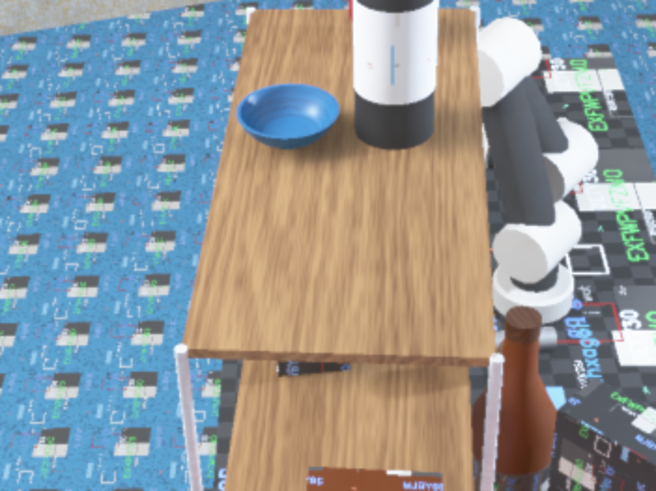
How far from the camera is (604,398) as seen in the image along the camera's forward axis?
1.13 meters

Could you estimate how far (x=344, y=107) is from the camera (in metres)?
1.08

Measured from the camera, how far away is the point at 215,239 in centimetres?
95.0

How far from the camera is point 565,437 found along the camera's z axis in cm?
113.1

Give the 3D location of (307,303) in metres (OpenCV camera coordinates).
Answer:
(-0.013, 0.038, 0.894)

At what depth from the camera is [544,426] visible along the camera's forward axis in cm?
121.0

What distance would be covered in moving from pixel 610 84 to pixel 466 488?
107.6 cm

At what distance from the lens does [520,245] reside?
1.56 meters

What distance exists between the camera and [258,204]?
982 millimetres

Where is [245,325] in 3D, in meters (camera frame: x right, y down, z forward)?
(-0.053, 0.052, 0.878)

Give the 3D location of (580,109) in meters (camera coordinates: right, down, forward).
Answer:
(0.356, -0.193, 1.980)

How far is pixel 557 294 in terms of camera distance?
5.261ft

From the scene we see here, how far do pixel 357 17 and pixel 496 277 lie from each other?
699 millimetres

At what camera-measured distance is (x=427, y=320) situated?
2.885 feet
